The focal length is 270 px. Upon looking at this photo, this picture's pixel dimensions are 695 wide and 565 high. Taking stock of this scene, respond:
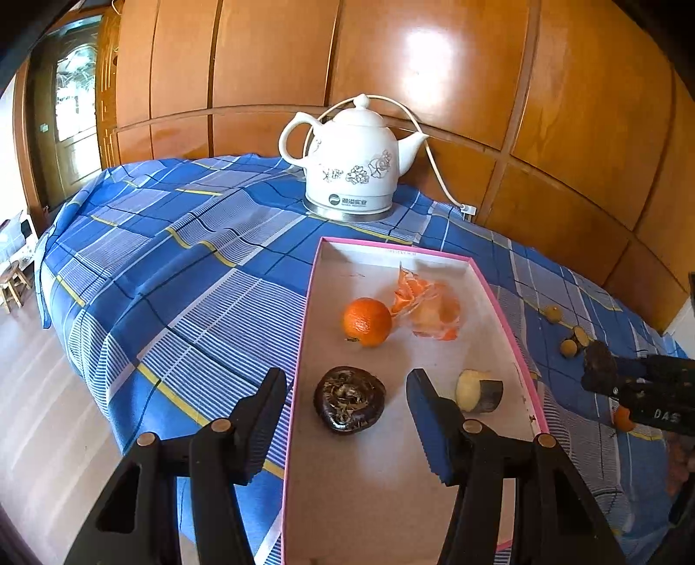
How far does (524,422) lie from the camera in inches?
6.59

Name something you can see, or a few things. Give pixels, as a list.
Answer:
- pink-rimmed shallow tray (308,330)

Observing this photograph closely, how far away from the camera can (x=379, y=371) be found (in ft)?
0.674

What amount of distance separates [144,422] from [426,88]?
632 mm

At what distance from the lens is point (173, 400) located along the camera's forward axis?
161mm

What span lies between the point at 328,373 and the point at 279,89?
63.5cm

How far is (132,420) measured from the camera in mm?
146

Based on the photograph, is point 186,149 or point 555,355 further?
point 186,149

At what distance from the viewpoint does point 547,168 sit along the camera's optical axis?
0.361 metres

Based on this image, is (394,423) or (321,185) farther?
(321,185)

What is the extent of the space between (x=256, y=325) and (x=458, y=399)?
0.590ft

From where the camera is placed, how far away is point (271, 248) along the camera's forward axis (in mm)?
317

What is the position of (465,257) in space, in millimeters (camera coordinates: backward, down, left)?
(-299, -56, -147)

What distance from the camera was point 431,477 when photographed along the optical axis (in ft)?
0.477

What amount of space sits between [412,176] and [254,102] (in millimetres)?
438

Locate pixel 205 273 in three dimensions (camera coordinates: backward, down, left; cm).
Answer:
(-26.4, -3.3, 15.4)

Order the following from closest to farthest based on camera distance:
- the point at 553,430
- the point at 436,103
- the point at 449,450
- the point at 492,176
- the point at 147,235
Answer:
the point at 449,450
the point at 553,430
the point at 147,235
the point at 436,103
the point at 492,176

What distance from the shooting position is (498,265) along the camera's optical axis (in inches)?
14.65
